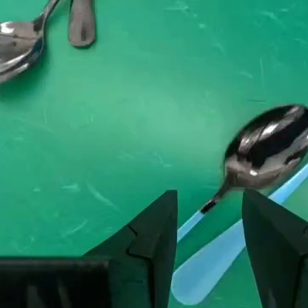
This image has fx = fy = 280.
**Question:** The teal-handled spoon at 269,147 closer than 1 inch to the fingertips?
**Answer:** No

